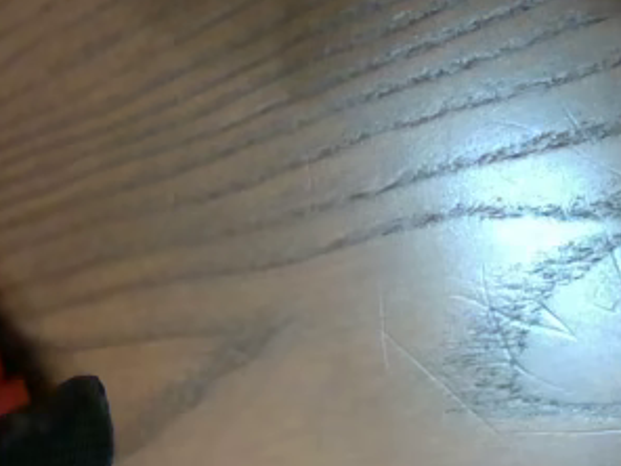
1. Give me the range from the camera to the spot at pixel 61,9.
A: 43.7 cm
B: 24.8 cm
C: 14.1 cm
C
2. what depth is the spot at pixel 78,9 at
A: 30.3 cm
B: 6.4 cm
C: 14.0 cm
C
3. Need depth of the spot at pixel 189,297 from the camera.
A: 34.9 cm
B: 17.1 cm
B
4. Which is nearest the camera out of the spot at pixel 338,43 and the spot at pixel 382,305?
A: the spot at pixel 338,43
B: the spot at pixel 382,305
A
